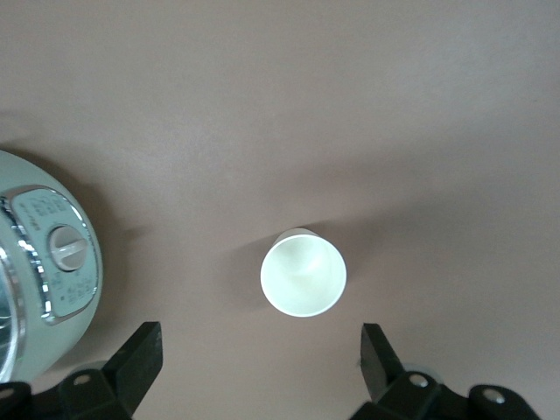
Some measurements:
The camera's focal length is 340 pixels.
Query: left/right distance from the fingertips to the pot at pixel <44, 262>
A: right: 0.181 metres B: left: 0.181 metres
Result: B
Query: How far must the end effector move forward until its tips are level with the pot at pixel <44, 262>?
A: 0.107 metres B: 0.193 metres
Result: A
